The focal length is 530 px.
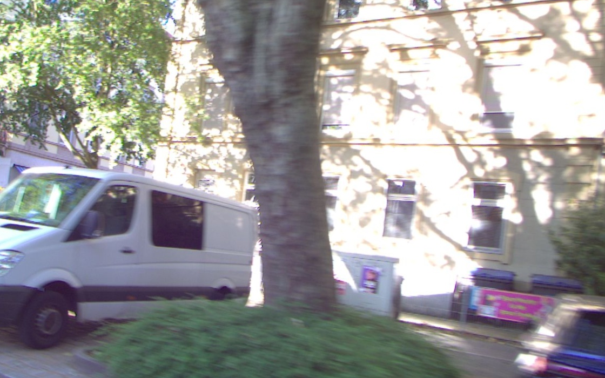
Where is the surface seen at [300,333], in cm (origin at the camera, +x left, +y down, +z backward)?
(2, 131, -495)

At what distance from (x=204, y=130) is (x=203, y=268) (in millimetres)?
12382

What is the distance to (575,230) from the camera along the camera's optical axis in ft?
40.9

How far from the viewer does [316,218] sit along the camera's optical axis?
5.66 metres

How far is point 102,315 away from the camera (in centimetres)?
658

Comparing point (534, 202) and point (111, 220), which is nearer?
point (111, 220)

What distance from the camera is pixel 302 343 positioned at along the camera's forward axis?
4730 millimetres

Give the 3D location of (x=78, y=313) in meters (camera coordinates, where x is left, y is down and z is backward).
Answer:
(2.79, 1.48, -6.22)

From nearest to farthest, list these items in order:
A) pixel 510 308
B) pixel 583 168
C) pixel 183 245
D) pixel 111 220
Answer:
pixel 111 220 → pixel 183 245 → pixel 510 308 → pixel 583 168

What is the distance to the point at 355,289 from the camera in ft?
41.9

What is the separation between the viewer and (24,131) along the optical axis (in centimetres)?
2460

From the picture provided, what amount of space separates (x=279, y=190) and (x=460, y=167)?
11.8m

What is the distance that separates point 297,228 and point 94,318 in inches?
118

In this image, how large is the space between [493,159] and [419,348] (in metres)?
11.1

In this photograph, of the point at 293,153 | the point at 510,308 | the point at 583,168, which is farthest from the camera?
the point at 583,168

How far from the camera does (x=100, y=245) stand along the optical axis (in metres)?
6.48

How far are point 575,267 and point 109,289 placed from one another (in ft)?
32.8

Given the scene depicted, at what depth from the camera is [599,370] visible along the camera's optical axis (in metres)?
4.00

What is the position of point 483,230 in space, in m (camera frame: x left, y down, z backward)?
(-5.05, 1.19, -15.98)

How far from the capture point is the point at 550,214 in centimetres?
1527

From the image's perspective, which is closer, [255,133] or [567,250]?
[255,133]

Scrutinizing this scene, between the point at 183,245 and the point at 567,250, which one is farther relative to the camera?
the point at 567,250

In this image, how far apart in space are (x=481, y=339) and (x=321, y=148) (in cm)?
824
